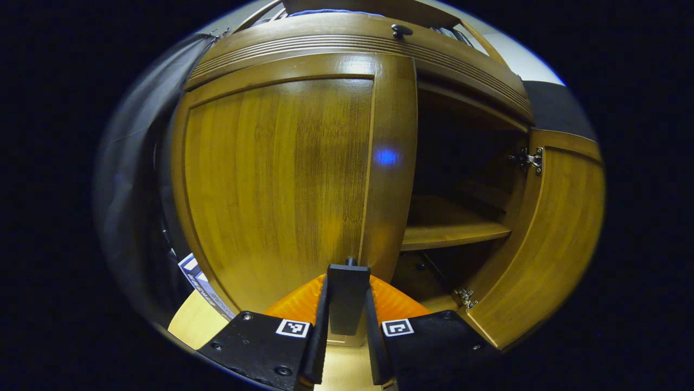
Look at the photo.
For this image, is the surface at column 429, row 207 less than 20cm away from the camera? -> no
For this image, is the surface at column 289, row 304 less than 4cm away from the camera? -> no
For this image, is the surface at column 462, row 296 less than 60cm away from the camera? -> yes
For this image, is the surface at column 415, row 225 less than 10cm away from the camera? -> no
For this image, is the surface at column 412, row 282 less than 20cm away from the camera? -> no
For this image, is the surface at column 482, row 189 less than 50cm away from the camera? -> yes
